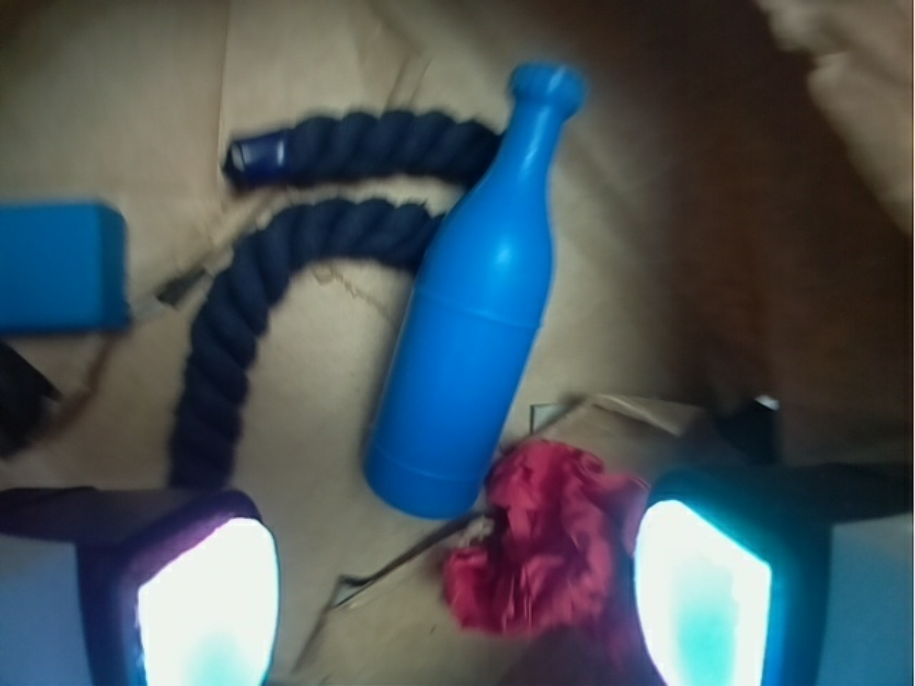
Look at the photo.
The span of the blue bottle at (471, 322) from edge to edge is 32 millimetres.
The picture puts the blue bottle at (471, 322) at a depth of 109 millimetres.
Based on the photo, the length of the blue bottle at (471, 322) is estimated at 113 millimetres.
